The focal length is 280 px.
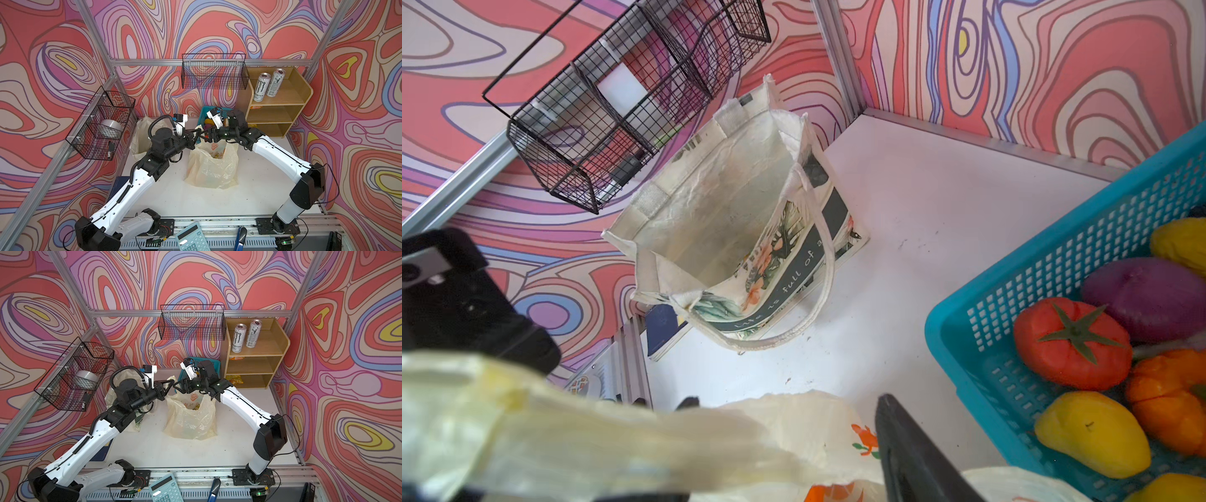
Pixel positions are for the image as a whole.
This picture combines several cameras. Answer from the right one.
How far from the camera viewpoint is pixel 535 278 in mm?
538

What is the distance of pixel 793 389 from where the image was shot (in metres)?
0.404

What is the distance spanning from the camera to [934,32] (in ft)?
1.475

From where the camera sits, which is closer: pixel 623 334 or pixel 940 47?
pixel 940 47

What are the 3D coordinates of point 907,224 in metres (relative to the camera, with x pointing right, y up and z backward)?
(0.193, 0.038, -0.456)

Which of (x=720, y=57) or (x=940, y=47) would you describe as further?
(x=720, y=57)

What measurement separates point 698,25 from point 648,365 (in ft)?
1.962

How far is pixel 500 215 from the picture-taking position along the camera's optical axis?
0.471 m

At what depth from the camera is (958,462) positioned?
0.930 feet

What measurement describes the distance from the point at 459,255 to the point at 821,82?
26.68 inches

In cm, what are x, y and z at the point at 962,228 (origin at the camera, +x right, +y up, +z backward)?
(25.5, 3.0, -41.0)

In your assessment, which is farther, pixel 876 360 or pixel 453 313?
pixel 876 360

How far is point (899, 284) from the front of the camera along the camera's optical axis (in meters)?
0.409

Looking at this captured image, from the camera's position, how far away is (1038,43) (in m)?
0.355

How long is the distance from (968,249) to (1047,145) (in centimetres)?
20.7

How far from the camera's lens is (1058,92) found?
0.371 meters

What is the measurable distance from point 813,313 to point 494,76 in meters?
0.542
